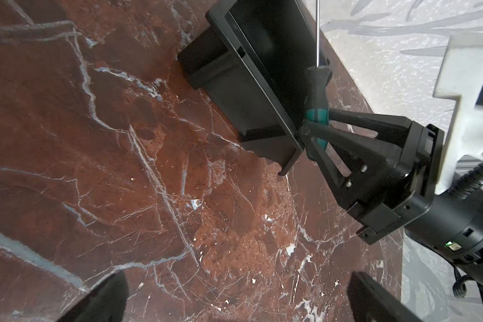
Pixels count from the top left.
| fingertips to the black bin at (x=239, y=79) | 15.9 cm |
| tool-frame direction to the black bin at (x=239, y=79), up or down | up |
